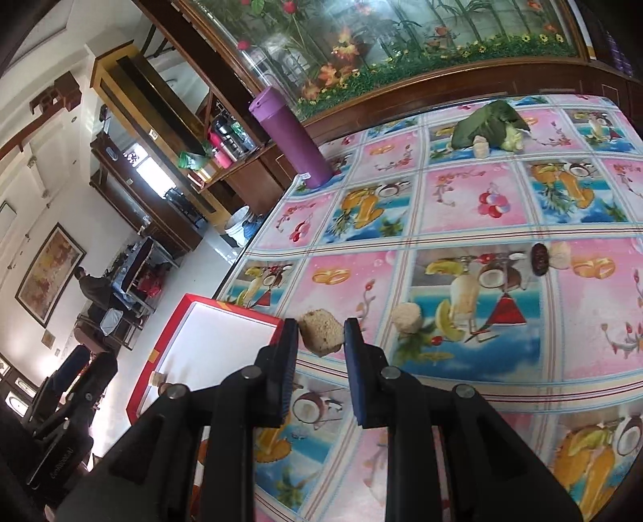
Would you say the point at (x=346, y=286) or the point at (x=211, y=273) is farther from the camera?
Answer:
The point at (x=211, y=273)
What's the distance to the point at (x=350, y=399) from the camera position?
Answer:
180 mm
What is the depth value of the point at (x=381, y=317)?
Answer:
218 mm
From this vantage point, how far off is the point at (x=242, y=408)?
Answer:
60 mm
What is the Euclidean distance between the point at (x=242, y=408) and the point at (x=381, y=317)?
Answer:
177 mm
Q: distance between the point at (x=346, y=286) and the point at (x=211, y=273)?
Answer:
2501 mm
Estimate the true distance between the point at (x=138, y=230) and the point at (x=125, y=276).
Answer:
1594 mm
